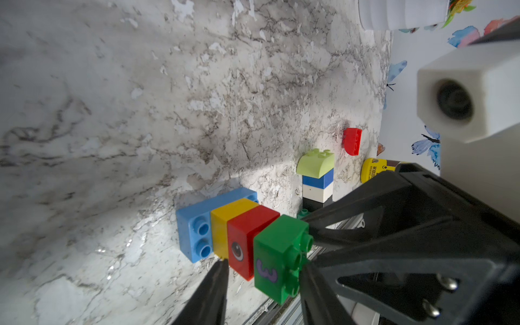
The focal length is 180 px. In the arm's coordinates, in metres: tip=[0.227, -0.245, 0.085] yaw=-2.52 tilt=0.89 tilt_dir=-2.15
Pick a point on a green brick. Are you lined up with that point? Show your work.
Green brick: pixel (281, 253)
Going straight down, the gripper lands at: (240, 254)
Error right in the picture ≈ 0.004 m
Error up in the picture ≈ 0.011 m
Picture right, in the arm's axes = (cos(yaw), sin(yaw)) = (cos(-2.52), sin(-2.52)) = (-0.813, -0.582)
Picture up, in the arm's axes = (-sin(yaw), cos(yaw)) = (0.582, -0.813)
Move = error right × picture right + error up × picture up = 0.004 × (-0.813, -0.582) + 0.011 × (0.582, -0.813) = (0.003, -0.011) m
New position = tip + move = (0.227, -0.245) + (0.003, -0.011) = (0.230, -0.256) m
Length of the move = √(0.003² + (-0.011)²) = 0.011 m
Lined up (within 0.02 m)? 0.011 < 0.02, so yes
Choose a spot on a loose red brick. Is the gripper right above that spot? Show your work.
Loose red brick: pixel (352, 140)
Going straight down, the gripper lands at: (240, 254)
Error right in the picture ≈ 0.305 m
Error up in the picture ≈ 0.047 m
Picture right, in the arm's axes = (cos(yaw), sin(yaw)) = (cos(-2.52), sin(-2.52)) = (-0.813, -0.582)
Picture up, in the arm's axes = (-sin(yaw), cos(yaw)) = (0.582, -0.813)
Move = error right × picture right + error up × picture up = 0.305 × (-0.813, -0.582) + 0.047 × (0.582, -0.813) = (-0.221, -0.216) m
New position = tip + move = (0.227, -0.245) + (-0.221, -0.216) = (0.006, -0.461) m
Length of the move = √((-0.221)² + (-0.216)²) = 0.309 m
Lined up (within 0.02 m)? 0.309 ≥ 0.02, so no
